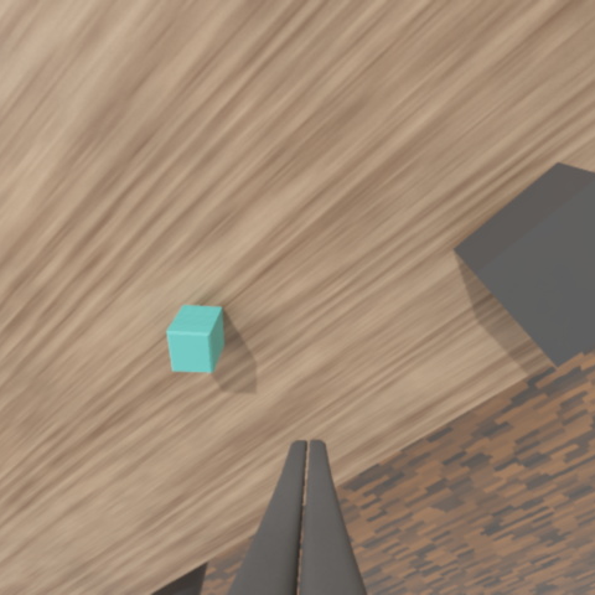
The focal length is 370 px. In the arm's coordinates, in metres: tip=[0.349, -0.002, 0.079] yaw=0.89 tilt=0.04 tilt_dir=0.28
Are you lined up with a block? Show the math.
Block: pixel (196, 339)
Going straight down, the gripper lands at: (312, 306)
Gap right in the picture ≈ -0.058 m
Gap up in the picture ≈ 0.000 m
Picture right, in the arm's axes = (cos(yaw), sin(yaw)) = (cos(0.89), sin(0.89)) = (0.629, 0.777)
Picture up, in the arm's axes = (-sin(yaw), cos(yaw)) = (-0.777, 0.629)
Move = gap right × picture right + gap up × picture up = -0.058 × (0.629, 0.777) + 0.000 × (-0.777, 0.629) = (-0.036, -0.045) m
Goal = tip + move = (0.349, -0.002) + (-0.036, -0.045) = (0.313, -0.047) m
Length of the move = √((-0.036)² + (-0.045)²) = 0.058 m
Lined up (within 0.02 m)? 0.058 ≥ 0.02, so no
